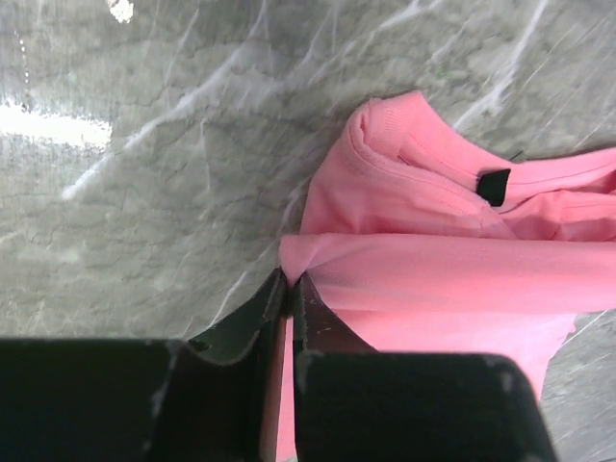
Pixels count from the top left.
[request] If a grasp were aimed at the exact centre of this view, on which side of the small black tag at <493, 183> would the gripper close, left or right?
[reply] left
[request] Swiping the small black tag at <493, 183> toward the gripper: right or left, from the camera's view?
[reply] left
